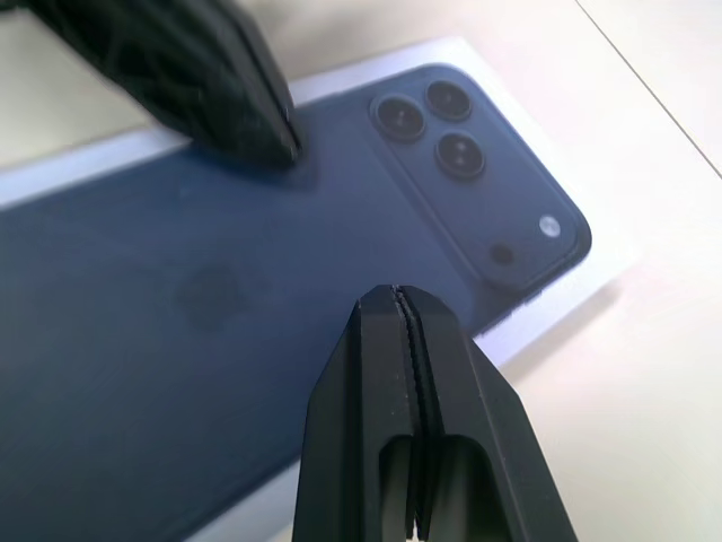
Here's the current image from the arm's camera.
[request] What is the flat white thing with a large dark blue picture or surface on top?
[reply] It looks like a phone box showing the back of a dark blue phone.
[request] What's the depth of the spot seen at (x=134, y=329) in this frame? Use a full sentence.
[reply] The spot seen at (x=134, y=329) appears at a camera distance of 9.0 centimetres.
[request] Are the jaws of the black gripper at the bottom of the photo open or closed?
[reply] They are closed, with their tips together.
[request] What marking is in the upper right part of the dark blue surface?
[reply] Three round camera lenses
